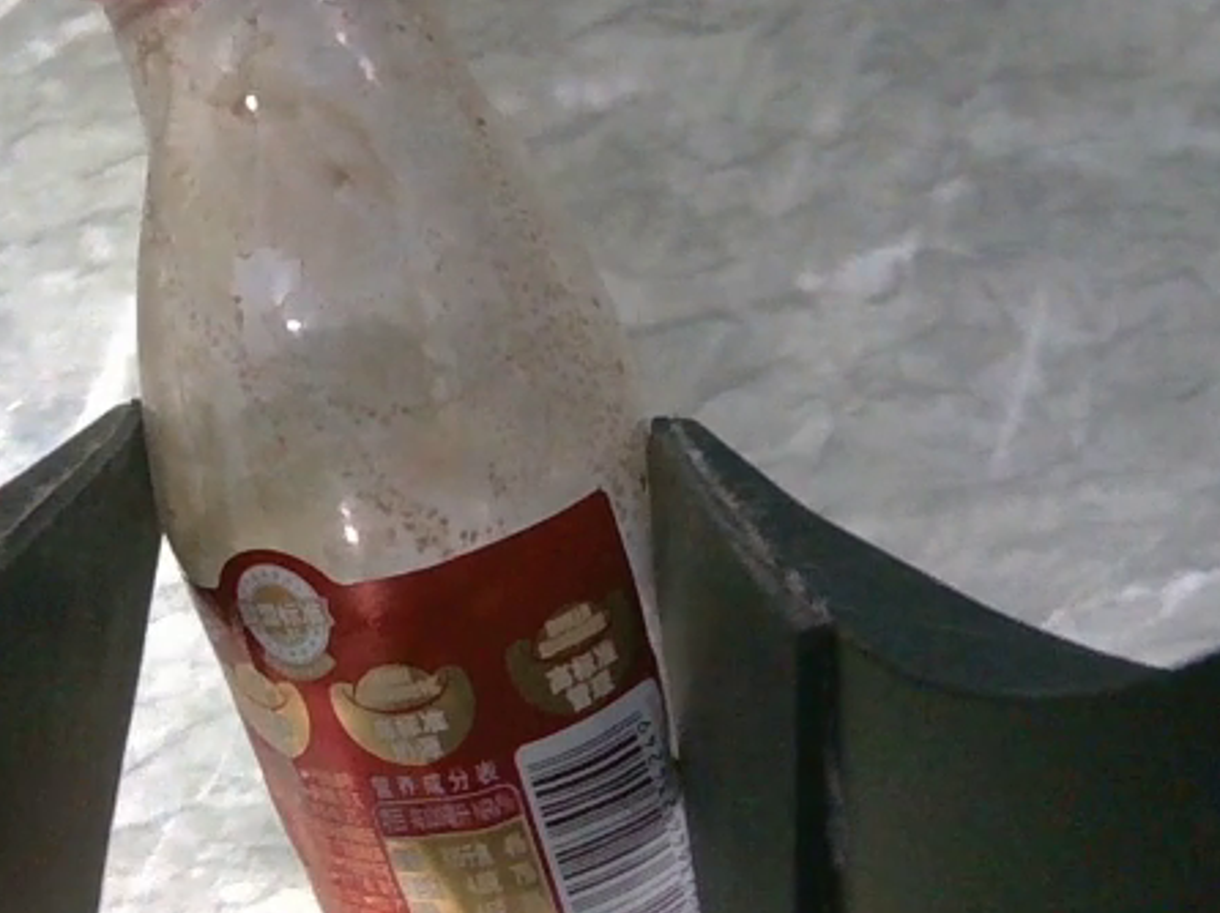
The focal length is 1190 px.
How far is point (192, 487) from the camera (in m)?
0.126
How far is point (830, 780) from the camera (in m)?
0.079
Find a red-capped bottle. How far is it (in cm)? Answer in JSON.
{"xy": [387, 367], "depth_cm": 11.9}
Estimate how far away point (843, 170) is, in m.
0.164
